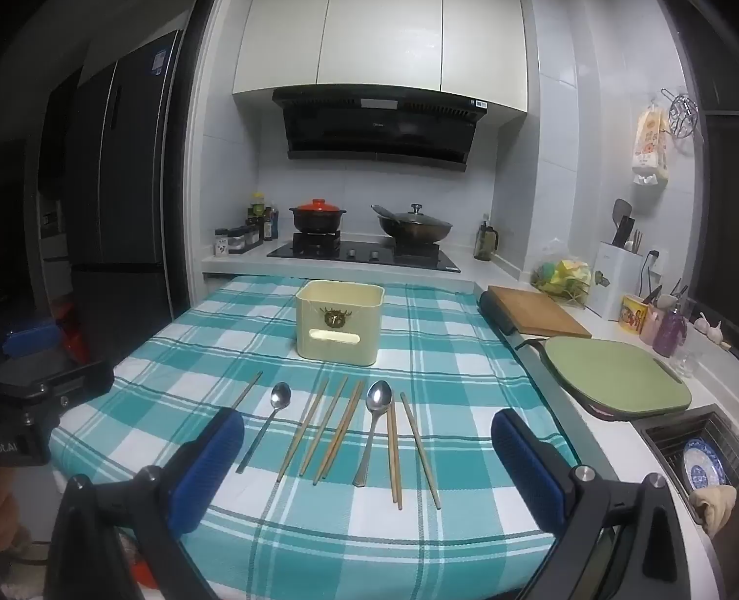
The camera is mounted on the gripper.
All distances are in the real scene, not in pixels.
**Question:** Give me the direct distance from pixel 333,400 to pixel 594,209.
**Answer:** approx. 106.9 cm

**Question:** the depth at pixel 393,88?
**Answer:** approx. 97.5 cm

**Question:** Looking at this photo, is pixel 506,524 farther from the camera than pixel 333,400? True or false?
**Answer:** false

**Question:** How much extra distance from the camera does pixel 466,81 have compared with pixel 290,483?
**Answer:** approx. 63.2 cm

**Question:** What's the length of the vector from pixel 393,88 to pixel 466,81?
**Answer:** approx. 30.1 cm

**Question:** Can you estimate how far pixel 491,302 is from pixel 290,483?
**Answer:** approx. 70.9 cm

